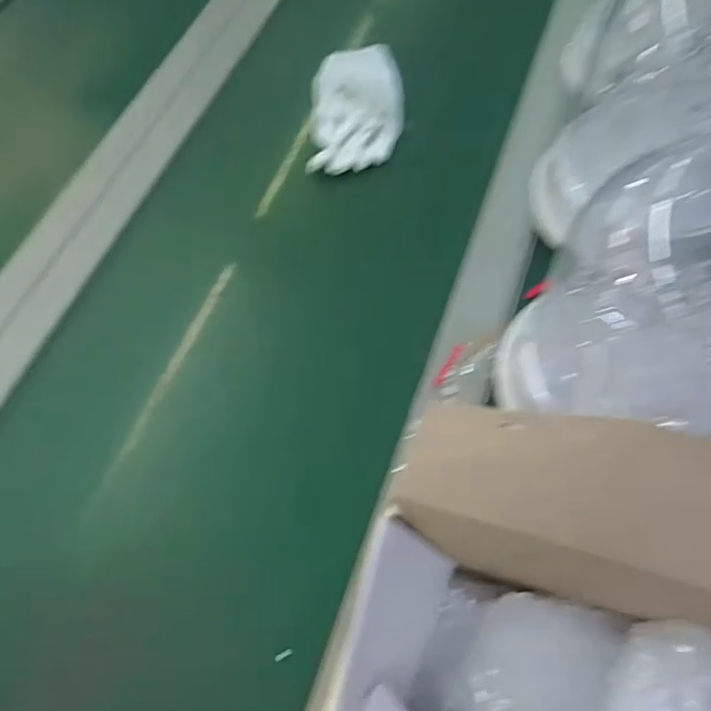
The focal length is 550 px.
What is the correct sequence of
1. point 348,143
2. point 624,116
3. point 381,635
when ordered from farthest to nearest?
1. point 348,143
2. point 624,116
3. point 381,635

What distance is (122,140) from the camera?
54.0cm

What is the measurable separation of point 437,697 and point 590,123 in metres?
0.379

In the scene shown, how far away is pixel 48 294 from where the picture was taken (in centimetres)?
46.0

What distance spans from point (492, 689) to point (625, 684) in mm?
58

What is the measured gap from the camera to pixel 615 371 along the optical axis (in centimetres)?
34.5

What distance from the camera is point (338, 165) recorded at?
47.8 centimetres

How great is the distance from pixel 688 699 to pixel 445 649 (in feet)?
0.338

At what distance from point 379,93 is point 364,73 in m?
0.029

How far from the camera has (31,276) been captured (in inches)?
18.57

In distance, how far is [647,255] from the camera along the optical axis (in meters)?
0.234

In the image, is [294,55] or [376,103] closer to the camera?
[376,103]

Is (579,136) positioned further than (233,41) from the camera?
No

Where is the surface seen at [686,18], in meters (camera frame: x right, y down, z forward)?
(0.177, -0.179, 0.290)

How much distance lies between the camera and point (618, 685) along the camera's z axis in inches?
9.57

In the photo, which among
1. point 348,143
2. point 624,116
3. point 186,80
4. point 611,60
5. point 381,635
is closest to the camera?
point 381,635

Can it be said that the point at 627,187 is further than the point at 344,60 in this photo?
No

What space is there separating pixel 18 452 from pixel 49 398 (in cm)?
5.1

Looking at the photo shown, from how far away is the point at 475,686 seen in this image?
257 millimetres

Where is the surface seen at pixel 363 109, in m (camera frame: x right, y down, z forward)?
(0.007, -0.230, 0.510)

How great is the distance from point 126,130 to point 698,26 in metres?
0.487

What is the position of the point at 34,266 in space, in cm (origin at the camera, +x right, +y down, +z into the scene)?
(-28.1, -7.8, 47.7)

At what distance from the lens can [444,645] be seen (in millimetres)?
267
